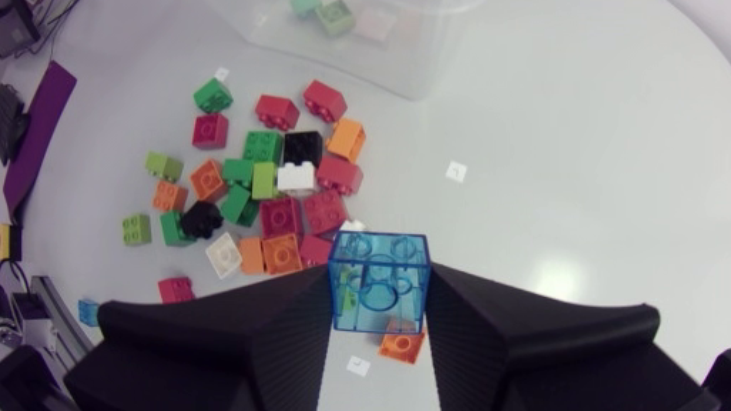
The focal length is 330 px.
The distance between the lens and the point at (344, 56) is 26.3 cm.
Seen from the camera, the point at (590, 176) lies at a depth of 26.1 cm.
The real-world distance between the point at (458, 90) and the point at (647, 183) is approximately 23.5 cm.
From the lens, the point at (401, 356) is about 24.5 cm away.
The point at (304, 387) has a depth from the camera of 7.0 cm.
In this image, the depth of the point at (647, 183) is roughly 24.9 cm.
